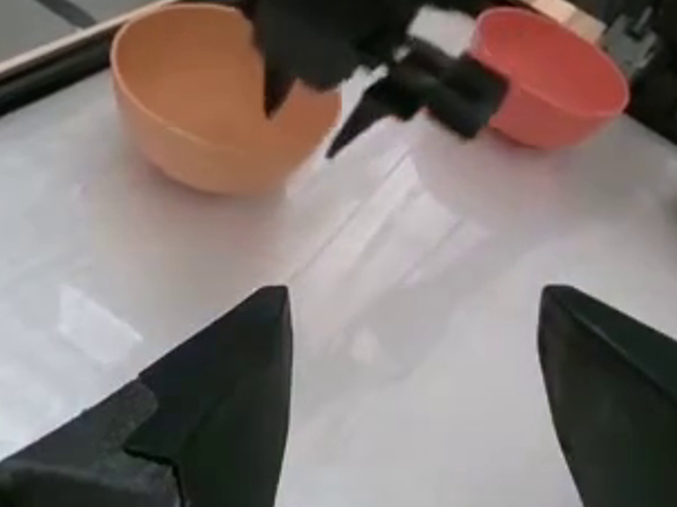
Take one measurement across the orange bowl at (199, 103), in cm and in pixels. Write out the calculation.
True size: about 15.1 cm
Edges: (123, 27), (294, 170)
Size in the image = sqrt((294 - 123)^2 + (170 - 27)^2) = 223 px
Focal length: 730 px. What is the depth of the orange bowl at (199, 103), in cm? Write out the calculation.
Depth = focal length * true size / size in the image = 730 * 15.1 / 223 = 49.4 cm
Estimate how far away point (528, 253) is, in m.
0.565
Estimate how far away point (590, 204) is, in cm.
64.1
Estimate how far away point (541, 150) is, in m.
0.678
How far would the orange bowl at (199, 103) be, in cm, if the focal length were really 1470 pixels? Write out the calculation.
Depth = focal length * true size / size in the image = 1470 * 15.1 / 223 = 99.5 cm
